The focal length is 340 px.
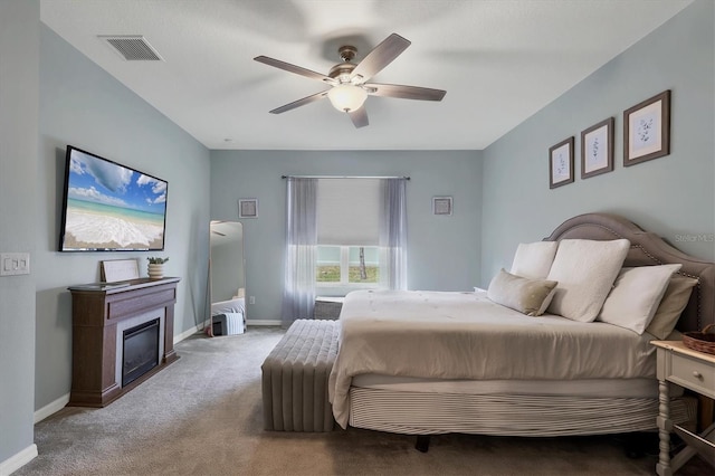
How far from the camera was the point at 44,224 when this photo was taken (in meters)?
2.34

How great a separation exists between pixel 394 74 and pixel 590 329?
91.0 inches

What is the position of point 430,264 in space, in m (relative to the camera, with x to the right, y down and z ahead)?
(1.10, 0.39, 5.16)

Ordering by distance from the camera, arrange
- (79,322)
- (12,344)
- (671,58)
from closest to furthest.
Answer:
1. (12,344)
2. (671,58)
3. (79,322)

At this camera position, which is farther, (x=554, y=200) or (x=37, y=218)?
(x=554, y=200)

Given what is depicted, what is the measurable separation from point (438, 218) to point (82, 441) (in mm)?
4490

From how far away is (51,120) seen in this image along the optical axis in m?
2.39

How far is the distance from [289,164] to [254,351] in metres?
2.71

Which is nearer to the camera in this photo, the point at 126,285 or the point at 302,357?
the point at 302,357

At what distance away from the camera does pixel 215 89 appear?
3164 mm

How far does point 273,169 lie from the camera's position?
5176 millimetres

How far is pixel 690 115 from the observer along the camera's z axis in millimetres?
2010

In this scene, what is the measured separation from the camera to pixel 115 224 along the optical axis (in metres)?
2.97

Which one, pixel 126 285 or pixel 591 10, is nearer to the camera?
pixel 591 10

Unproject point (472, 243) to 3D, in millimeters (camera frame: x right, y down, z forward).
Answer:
(1713, 75, 5156)

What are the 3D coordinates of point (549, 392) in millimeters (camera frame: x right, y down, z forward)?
(1082, 874, 1947)

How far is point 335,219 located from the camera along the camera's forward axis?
514 cm

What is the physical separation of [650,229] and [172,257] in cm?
453

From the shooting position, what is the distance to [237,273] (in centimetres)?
496

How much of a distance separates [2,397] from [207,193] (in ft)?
12.1

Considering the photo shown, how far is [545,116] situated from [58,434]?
4.73 metres

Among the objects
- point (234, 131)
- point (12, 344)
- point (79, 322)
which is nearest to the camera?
point (12, 344)

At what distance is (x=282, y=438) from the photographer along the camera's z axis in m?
2.14
